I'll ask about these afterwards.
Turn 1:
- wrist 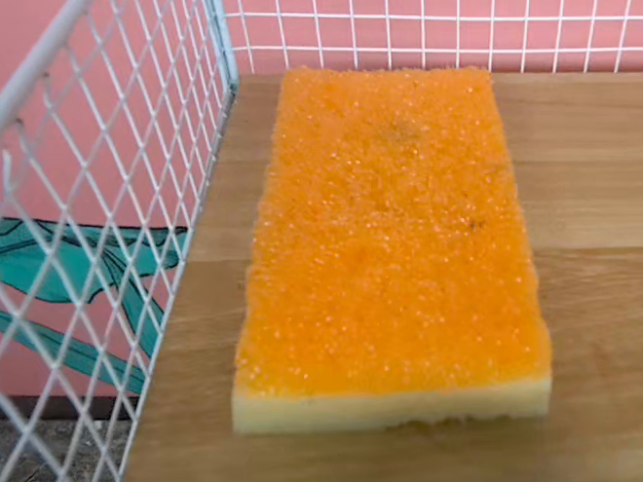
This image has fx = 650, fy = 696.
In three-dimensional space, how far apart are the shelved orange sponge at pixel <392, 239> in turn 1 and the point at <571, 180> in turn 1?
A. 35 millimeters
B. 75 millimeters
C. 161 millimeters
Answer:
B.
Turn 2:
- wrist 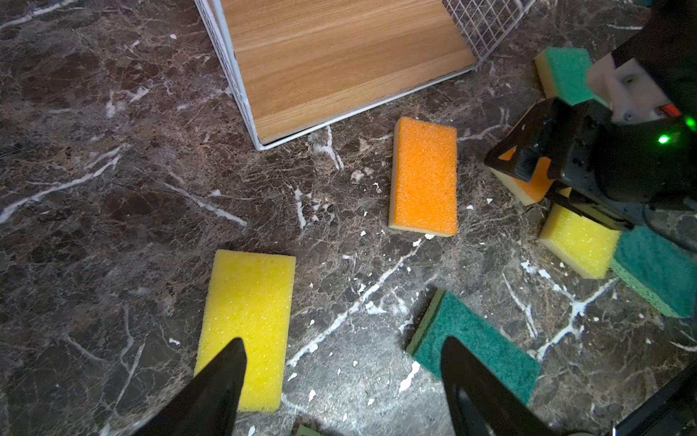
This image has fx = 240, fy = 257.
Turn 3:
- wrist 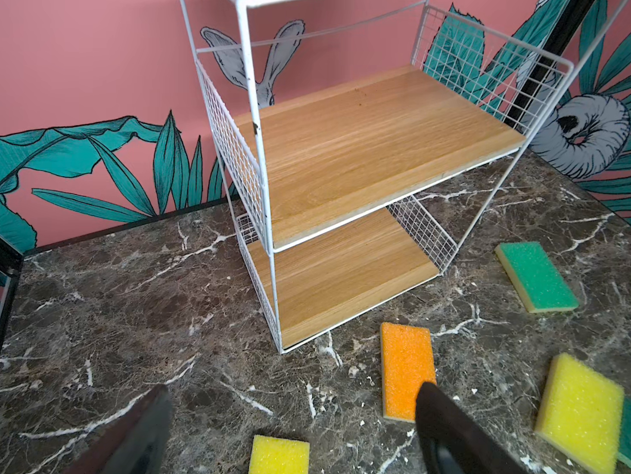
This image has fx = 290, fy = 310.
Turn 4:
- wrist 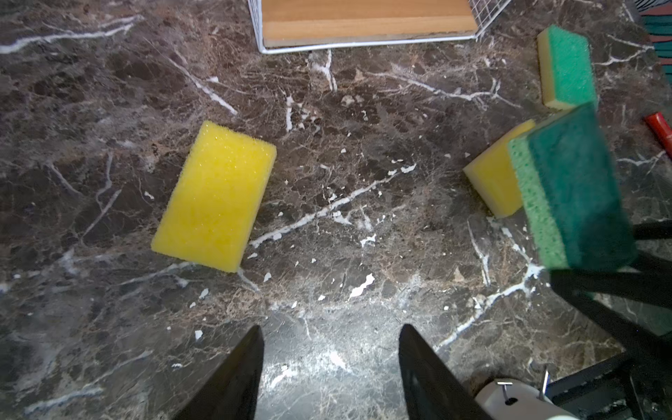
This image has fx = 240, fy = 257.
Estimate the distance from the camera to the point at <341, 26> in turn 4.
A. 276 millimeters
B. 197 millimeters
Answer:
A.
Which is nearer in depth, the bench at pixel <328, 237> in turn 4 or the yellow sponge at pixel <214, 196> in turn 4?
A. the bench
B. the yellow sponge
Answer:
B.
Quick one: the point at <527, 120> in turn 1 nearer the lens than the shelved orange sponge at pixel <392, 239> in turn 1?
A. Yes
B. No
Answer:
B.
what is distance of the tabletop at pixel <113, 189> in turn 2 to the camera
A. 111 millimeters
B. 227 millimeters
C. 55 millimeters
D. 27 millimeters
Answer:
B.
